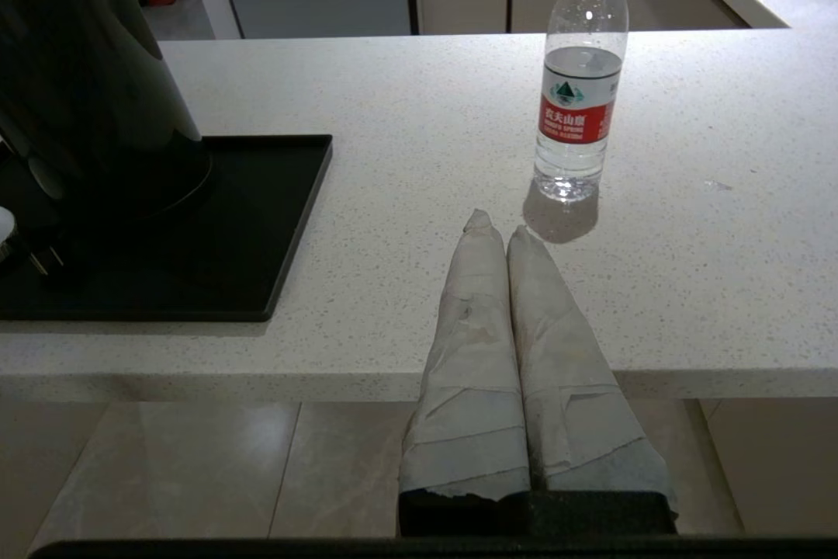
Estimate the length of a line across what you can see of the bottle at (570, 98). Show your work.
Actual size ≈ 5.7 cm
Opposite edges: (542, 95), (613, 103)
Size in the image = √((613 − 542)² + (103 − 95)²) = 71 px
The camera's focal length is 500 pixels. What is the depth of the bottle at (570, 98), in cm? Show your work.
Distance from the camera = focal length × actual size / size in the image = 500 × 5.7 / 71 = 40.1 cm
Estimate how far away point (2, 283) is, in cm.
39.1
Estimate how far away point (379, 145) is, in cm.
53.1
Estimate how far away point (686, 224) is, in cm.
43.5
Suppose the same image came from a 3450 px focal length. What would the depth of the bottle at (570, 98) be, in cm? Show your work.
Distance from the camera = focal length × actual size / size in the image = 3450 × 5.7 / 71 = 277.0 cm
